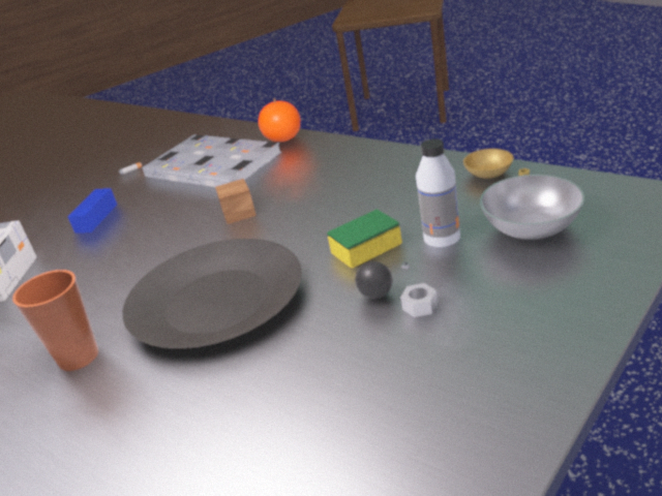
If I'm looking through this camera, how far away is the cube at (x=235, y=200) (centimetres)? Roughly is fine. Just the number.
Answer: 112
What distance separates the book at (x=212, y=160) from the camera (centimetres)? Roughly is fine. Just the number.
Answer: 132
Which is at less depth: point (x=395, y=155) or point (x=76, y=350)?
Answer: point (x=76, y=350)
